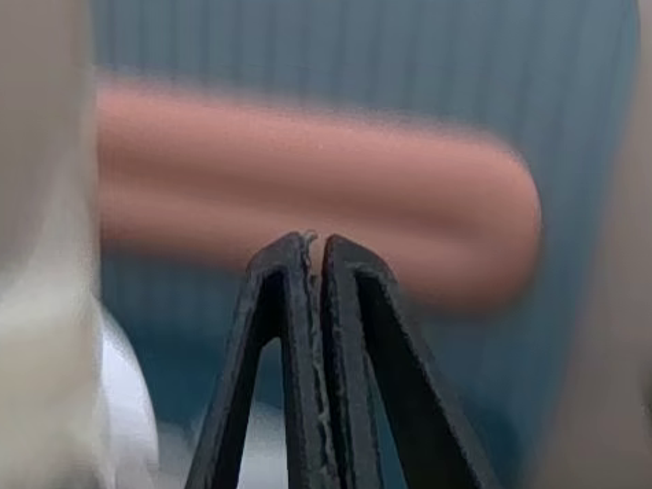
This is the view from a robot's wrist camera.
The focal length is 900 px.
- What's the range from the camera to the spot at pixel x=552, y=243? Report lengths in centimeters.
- about 116.3 centimeters
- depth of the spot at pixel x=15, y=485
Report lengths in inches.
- about 7.7 inches
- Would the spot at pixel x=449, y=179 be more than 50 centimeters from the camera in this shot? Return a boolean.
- true
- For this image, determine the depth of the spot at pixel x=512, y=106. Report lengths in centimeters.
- about 110.8 centimeters
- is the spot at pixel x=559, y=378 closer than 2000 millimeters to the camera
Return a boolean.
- true
